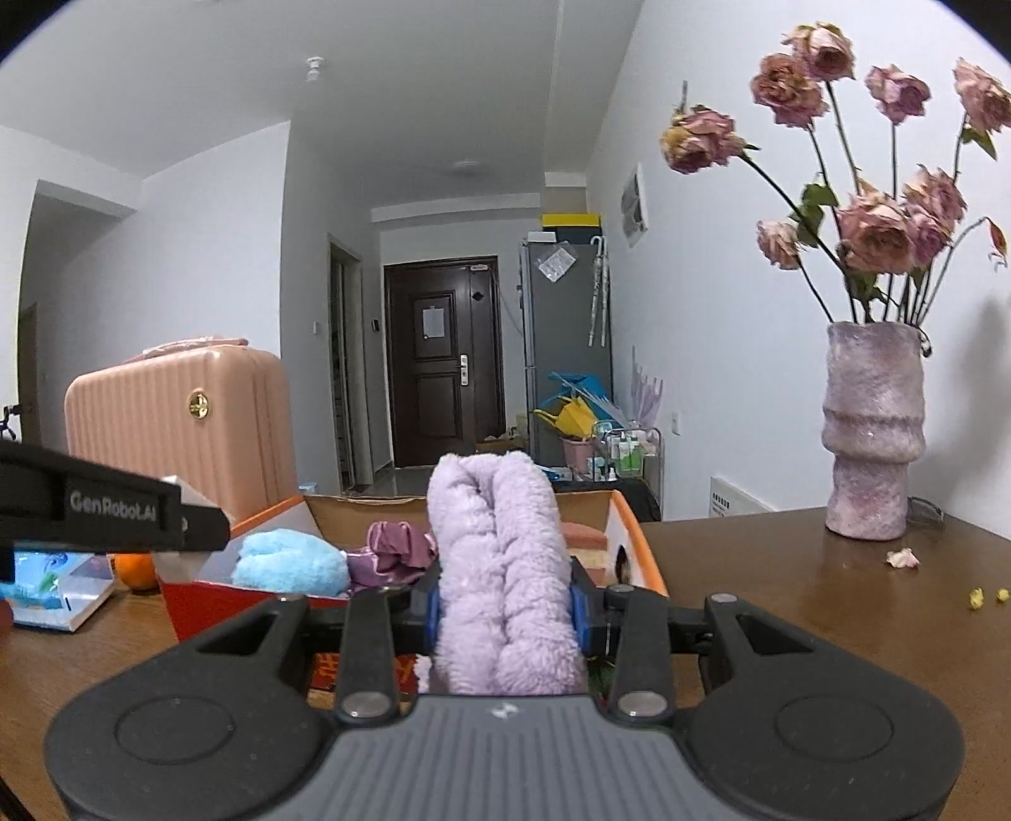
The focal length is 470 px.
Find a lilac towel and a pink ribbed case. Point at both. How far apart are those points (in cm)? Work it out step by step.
Lilac towel: pixel (507, 636), depth ≈ 9.8 cm
Pink ribbed case: pixel (127, 414), depth ≈ 39.5 cm
Gap across the image ≈ 42.9 cm
Depth gap = 39.5 − 9.8 = 29.7 cm
Straight-line distance = √(gap across the image² + depth gap²) = √(42.9² + 29.7²) = 52.2 cm
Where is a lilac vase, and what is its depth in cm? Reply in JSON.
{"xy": [872, 431], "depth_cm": 38.1}
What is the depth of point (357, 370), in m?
3.860
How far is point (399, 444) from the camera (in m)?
4.807
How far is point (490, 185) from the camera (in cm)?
381.0
